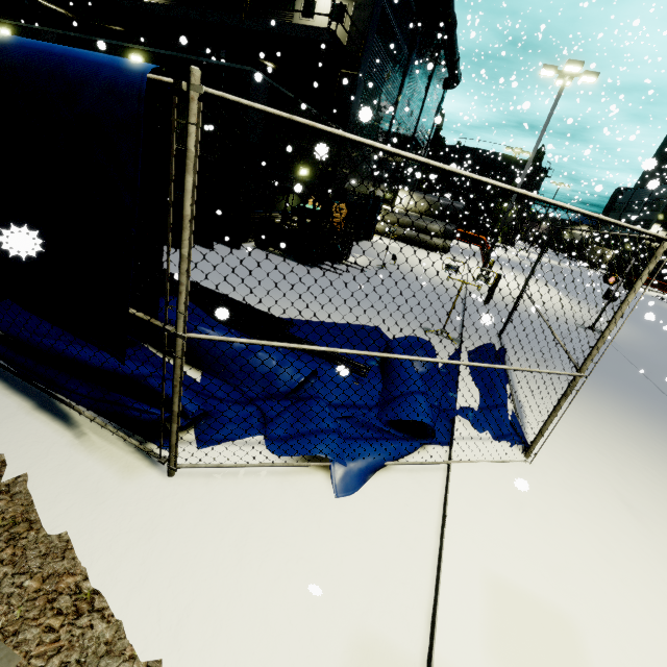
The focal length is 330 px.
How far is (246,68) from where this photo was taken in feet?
31.4

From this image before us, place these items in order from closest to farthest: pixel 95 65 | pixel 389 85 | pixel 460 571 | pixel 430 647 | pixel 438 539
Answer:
pixel 95 65, pixel 430 647, pixel 460 571, pixel 438 539, pixel 389 85

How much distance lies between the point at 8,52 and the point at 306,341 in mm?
4658

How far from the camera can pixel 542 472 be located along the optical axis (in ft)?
14.3

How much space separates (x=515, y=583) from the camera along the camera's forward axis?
9.48 ft

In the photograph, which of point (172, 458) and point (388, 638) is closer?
point (388, 638)

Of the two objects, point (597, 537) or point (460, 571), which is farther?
point (597, 537)

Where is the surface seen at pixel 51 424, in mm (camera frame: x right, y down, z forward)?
(-2833, 916, 3352)

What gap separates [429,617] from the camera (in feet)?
8.63

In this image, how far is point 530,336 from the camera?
10.0 m

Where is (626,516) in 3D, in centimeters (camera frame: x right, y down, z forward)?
(352, 219, 400)

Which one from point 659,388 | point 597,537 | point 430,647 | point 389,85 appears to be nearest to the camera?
point 430,647

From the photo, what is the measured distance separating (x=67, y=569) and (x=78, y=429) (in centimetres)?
144

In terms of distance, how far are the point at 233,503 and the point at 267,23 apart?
17748 millimetres

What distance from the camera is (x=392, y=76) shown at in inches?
794

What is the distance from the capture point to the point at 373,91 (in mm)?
18438

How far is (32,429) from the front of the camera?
127 inches

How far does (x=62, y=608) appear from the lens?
6.97ft

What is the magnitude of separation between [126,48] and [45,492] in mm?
14330

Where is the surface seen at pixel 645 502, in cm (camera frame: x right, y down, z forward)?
(404, 219, 431)

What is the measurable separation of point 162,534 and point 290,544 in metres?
1.04

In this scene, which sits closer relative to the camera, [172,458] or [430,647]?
[430,647]

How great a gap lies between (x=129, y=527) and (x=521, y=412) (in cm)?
545
